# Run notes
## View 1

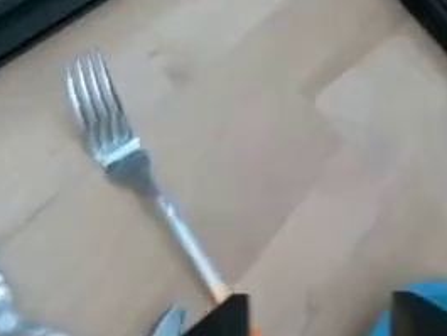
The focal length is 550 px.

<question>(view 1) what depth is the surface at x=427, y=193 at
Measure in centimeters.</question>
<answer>37.0</answer>
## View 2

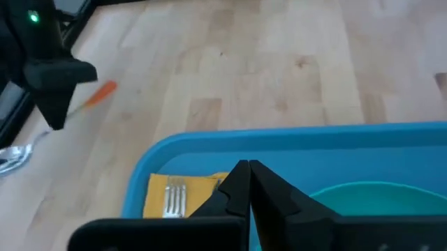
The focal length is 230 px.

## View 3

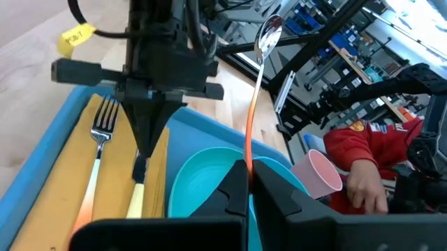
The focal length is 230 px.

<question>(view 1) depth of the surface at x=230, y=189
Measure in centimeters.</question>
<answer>30.3</answer>
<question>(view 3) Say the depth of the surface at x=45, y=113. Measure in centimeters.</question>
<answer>26.2</answer>
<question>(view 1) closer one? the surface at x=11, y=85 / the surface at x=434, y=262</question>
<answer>surface at x=11, y=85</answer>
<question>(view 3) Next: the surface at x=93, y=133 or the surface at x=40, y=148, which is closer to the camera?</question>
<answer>surface at x=40, y=148</answer>
